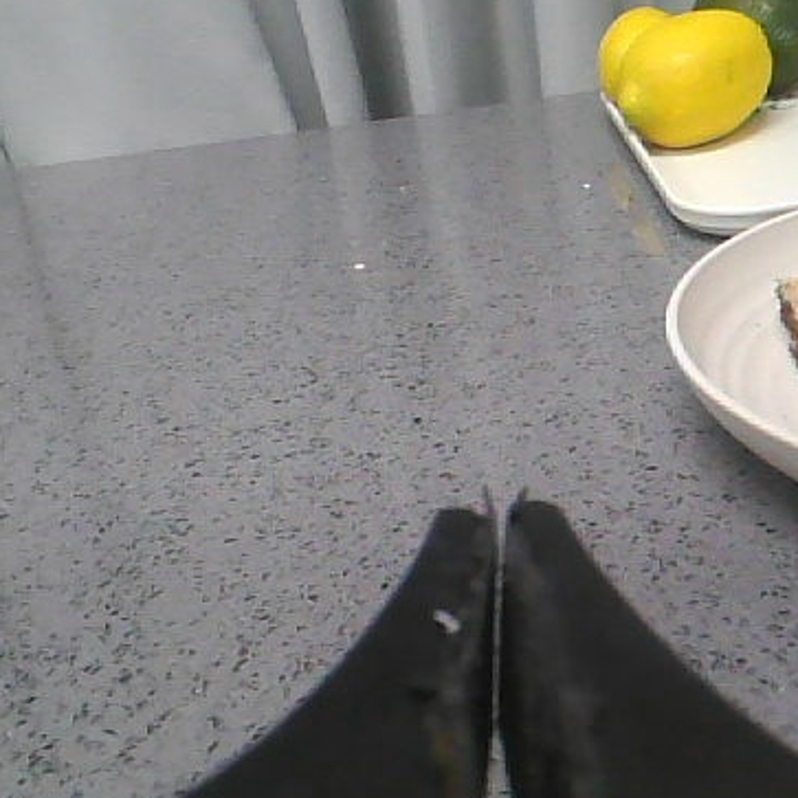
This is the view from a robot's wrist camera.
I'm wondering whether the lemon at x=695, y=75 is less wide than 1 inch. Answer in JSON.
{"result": false}

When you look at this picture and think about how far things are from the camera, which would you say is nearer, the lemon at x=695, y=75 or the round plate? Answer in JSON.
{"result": "round plate"}

